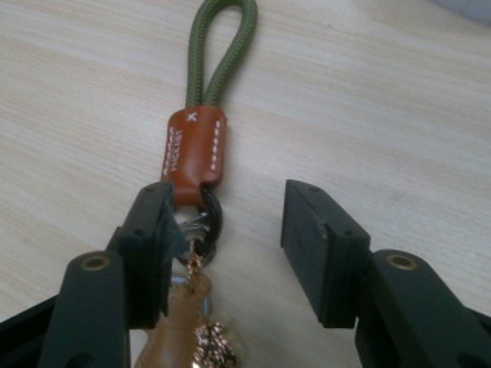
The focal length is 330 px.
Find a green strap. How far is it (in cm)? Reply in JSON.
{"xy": [212, 95], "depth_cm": 14.3}
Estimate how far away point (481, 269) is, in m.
0.110
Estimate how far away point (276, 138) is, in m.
0.137
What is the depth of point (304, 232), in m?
0.084
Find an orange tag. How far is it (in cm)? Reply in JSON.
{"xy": [194, 158], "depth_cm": 13.0}
